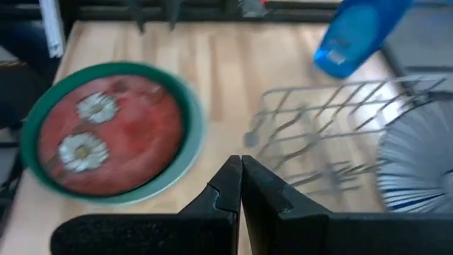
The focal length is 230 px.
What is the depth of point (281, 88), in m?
0.476
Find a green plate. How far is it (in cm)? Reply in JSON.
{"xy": [177, 87], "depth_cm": 40.3}
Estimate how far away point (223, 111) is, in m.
0.437
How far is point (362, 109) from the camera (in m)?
0.470
